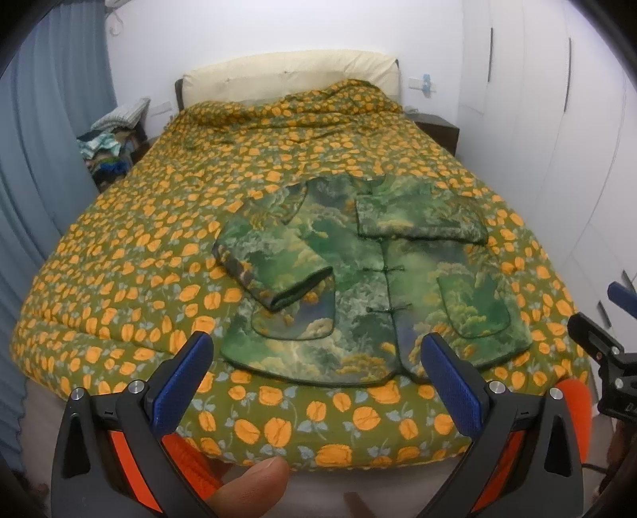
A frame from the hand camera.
I wonder if the spot at pixel column 150, row 250 is further away from the camera than the spot at pixel column 454, row 389.

Yes

checking depth order, the spot at pixel column 428, row 92 or the spot at pixel column 220, row 316 nearer the camera? Reply in plain English.

The spot at pixel column 428, row 92 and the spot at pixel column 220, row 316 differ in depth, and the closer of them is the spot at pixel column 220, row 316.

Would the spot at pixel column 279, row 177 be more than 60 cm from the camera in this shot?

Yes

depth of the spot at pixel column 265, row 85 relative to the spot at pixel column 316, row 450, how much more
Measure in cm. Reply in plain English.

From the viewpoint, the spot at pixel column 265, row 85 is farther than the spot at pixel column 316, row 450 by approximately 109.0 cm.

need distance the spot at pixel column 265, row 85 to the spot at pixel column 454, row 389
Measure in cm. Reply in plain English.

Straight-line distance, the spot at pixel column 265, row 85 to the spot at pixel column 454, row 389: 186.5 cm.

